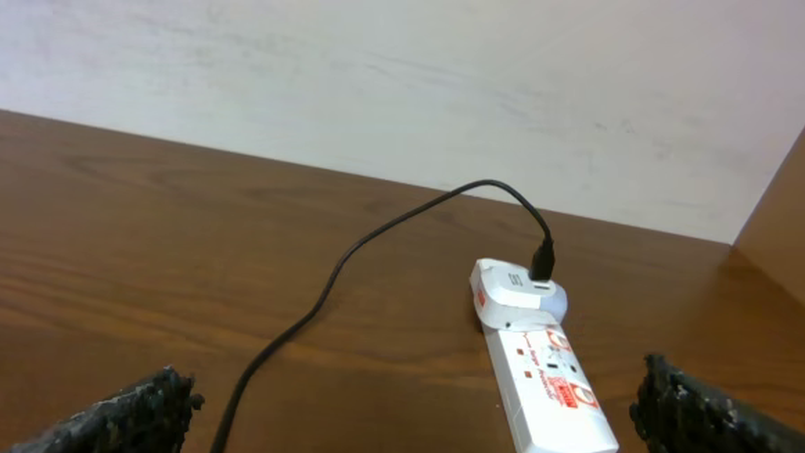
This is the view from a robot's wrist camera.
In the gripper's forward direction, the gap from the tips to the white adapter @ <563, 435> measures 12.7 centimetres.
The horizontal offset in the image from the tool tip to the white adapter @ <563, 435> is 9.6 centimetres right.
To point right at the white adapter @ <563, 435>, the image-frame shift for the gripper is down.
